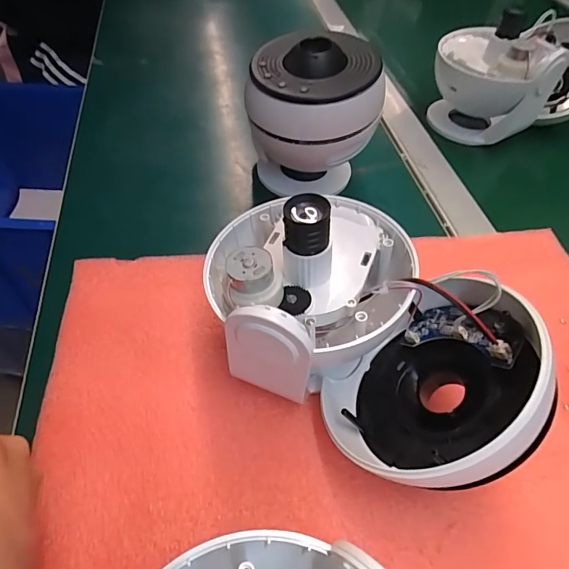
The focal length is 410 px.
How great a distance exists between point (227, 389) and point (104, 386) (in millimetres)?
79

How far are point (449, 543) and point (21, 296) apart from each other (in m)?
0.77

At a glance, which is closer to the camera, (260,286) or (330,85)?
(260,286)

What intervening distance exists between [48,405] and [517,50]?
492mm

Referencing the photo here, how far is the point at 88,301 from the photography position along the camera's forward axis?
29.8 cm

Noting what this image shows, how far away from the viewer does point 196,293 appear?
0.31m

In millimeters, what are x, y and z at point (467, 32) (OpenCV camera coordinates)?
(196, -274, 480)

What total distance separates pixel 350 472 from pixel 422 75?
39.73 inches

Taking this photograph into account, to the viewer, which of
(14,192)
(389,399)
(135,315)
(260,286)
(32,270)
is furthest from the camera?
(14,192)

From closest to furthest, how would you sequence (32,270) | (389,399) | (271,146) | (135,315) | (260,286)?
1. (260,286)
2. (389,399)
3. (135,315)
4. (271,146)
5. (32,270)

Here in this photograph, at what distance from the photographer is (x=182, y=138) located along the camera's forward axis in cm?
45.8

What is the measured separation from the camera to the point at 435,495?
231 mm

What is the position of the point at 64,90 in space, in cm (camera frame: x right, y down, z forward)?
(-46.2, -40.1, 83.7)

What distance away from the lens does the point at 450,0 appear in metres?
0.88

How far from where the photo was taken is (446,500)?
0.23 m

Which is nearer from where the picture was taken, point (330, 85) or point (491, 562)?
point (491, 562)

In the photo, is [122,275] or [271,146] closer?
[122,275]

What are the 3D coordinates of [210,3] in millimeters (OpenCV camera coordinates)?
(-147, -536, 800)

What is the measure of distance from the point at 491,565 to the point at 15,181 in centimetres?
114.5

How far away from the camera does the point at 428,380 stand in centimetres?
25.1

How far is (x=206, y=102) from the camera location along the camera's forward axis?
51.1 cm

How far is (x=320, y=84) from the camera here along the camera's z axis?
319mm

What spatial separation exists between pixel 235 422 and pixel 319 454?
5.4cm
